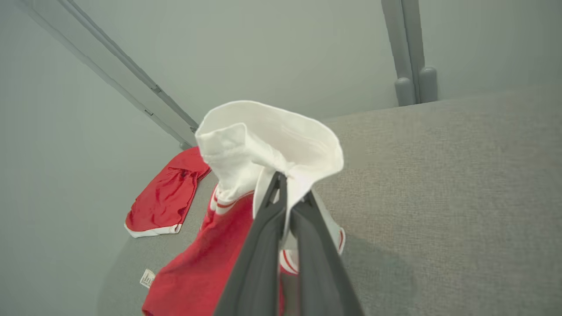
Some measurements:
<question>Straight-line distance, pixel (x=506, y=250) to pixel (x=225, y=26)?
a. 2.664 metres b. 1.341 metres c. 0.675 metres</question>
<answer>c</answer>
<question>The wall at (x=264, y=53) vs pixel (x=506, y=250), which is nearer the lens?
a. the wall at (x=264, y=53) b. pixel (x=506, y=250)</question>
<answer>b</answer>
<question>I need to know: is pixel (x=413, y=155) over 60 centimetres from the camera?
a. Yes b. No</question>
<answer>b</answer>
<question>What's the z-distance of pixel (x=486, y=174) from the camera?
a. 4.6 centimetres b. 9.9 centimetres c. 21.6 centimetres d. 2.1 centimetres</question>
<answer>c</answer>
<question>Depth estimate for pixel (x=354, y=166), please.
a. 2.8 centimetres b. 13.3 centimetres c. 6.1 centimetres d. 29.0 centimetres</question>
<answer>d</answer>
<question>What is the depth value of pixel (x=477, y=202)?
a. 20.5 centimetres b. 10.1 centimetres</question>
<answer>a</answer>
